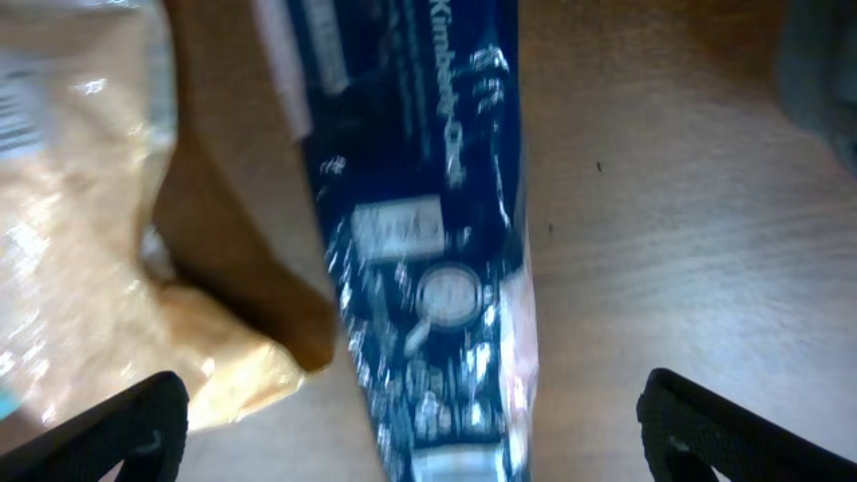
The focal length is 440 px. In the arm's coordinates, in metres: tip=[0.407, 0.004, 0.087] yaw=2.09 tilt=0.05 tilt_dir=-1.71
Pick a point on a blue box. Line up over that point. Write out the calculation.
Blue box: pixel (429, 241)
Spot straight below the gripper: (430, 323)
Offset right in the picture: about -0.001 m
Offset up in the picture: about 0.025 m
Picture right, in the arm's axes = (cos(yaw), sin(yaw)) = (cos(2.09), sin(2.09)) = (-0.496, 0.868)
Picture up, in the arm's axes = (-sin(yaw), cos(yaw)) = (-0.868, -0.496)
Move = offset right * picture right + offset up * picture up = -0.001 * (-0.496, 0.868) + 0.025 * (-0.868, -0.496) = (-0.021, -0.013) m
New position = tip + move = (0.407, 0.004) + (-0.021, -0.013) = (0.386, -0.009) m
Distance to move = sqrt((-0.021)^2 + (-0.013)^2) = 0.025 m
Lined up before moving (within 0.02 m)? 0.025 >= 0.02, so no
